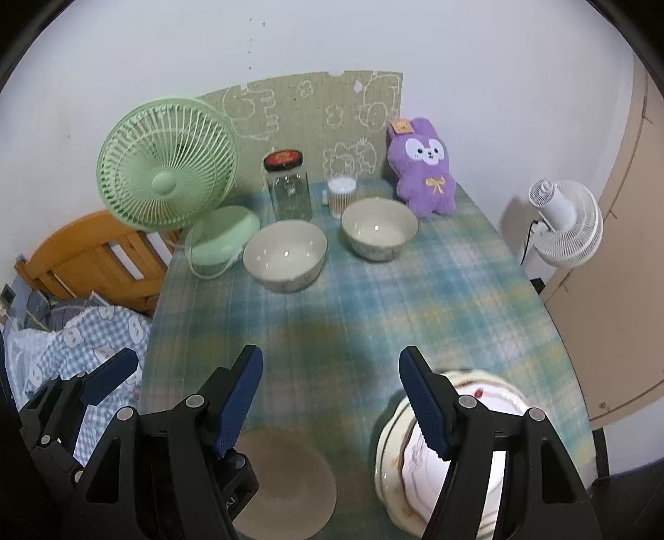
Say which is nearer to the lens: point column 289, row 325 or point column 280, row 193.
point column 289, row 325
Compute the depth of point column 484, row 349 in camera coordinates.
about 316 millimeters
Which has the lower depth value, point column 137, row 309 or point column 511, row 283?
point column 511, row 283
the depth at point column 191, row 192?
about 300 millimeters
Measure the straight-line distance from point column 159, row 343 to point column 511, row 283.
about 625 millimeters
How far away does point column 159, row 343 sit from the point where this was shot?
about 352 millimeters
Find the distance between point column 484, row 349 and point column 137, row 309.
about 1054 millimeters
